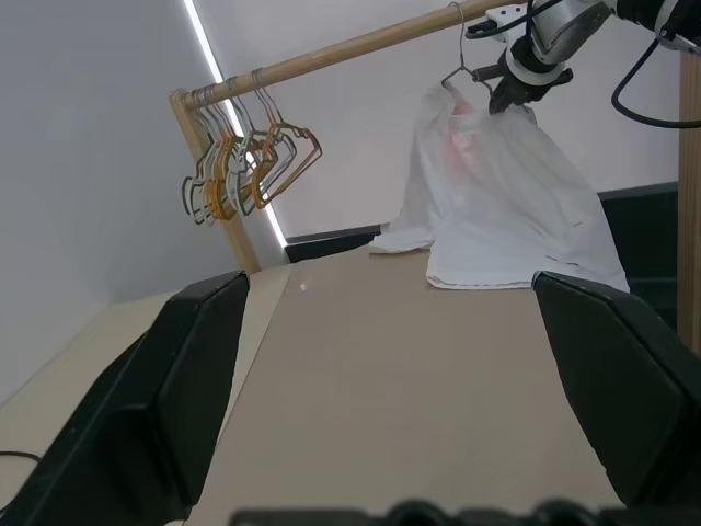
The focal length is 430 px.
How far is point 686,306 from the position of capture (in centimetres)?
72.4

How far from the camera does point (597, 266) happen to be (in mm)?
517

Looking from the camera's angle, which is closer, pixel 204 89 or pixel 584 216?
pixel 584 216

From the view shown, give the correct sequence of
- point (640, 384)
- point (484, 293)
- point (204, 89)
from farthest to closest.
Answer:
1. point (204, 89)
2. point (484, 293)
3. point (640, 384)

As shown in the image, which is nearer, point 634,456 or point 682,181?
point 634,456

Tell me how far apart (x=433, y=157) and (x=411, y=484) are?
0.499 m

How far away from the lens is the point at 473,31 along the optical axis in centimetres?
50.7

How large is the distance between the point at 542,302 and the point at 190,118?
2.396 ft

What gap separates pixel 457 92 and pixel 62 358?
747 millimetres

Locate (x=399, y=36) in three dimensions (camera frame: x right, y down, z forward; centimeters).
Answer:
(7.8, -35.3, 66.3)

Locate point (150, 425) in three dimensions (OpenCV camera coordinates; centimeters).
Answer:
(-2.9, 2.3, 6.2)

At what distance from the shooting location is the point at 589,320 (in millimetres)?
81

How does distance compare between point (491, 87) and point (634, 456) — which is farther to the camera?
point (491, 87)

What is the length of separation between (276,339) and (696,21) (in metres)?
0.514

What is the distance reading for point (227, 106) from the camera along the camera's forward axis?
0.731 m

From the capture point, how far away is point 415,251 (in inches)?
26.42

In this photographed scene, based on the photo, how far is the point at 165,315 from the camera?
75mm

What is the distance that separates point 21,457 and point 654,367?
2.039 feet

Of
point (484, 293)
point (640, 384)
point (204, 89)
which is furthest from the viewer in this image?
point (204, 89)

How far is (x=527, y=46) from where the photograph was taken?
0.459 m

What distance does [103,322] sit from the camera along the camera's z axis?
30.74 inches

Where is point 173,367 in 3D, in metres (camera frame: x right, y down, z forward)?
(-0.026, 0.016, 0.064)

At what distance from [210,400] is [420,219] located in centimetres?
64.9
